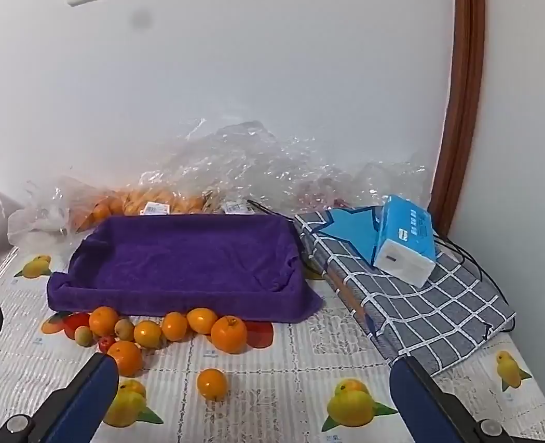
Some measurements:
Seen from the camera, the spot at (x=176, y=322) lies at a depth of 0.35 m.
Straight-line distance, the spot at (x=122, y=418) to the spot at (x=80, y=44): 0.69 m.
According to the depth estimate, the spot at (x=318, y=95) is 0.62 m from the camera.
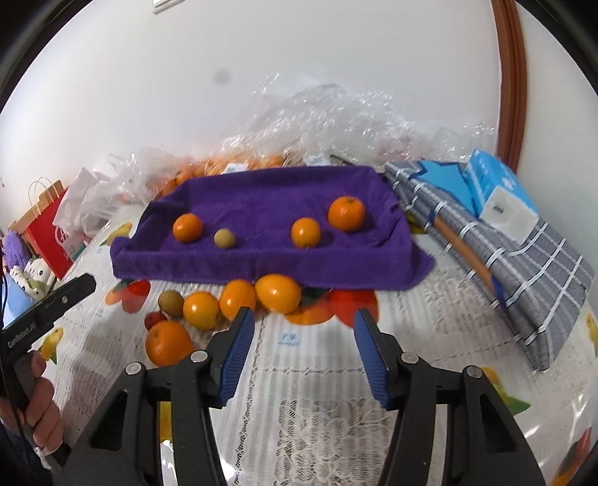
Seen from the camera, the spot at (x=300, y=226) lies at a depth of 0.24 m.
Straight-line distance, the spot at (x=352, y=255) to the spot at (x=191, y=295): 0.14 m.
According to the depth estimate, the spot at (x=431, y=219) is 0.24 m from the camera.
